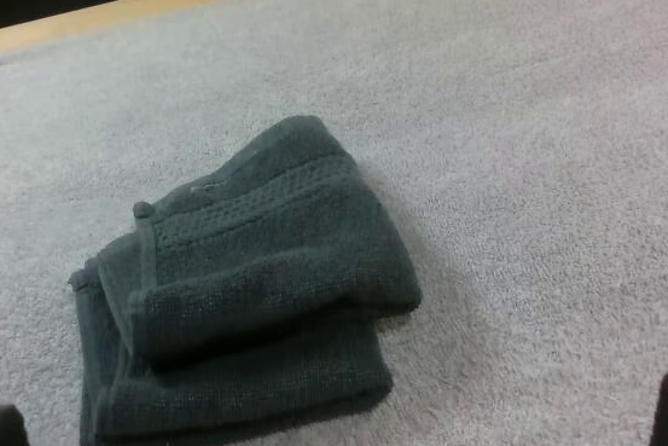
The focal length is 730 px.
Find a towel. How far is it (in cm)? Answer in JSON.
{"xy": [226, 314], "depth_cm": 33.9}
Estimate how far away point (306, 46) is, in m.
0.578
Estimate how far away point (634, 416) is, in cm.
33.9
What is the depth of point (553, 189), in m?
0.442
